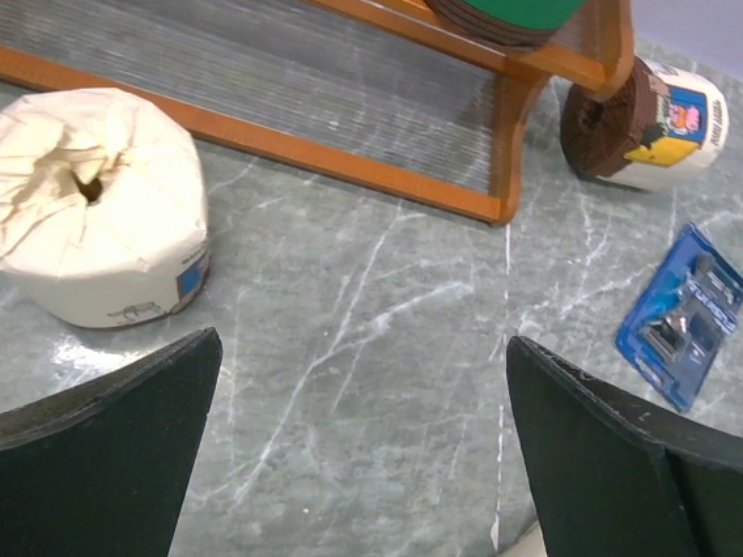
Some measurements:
1. If the blue packet at (673,334) were moved slightly rightward in the frame, would it get farther from the cream-wrapped roll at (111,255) in the image?
Yes
2. Always grabbing the leftmost remaining item in view, which of the cream-wrapped roll or the blue packet at (673,334) gets picked second?
The blue packet
3. If someone said the cream-wrapped roll is nearer the camera than the blue packet at (673,334), would they be wrong or right?
Right
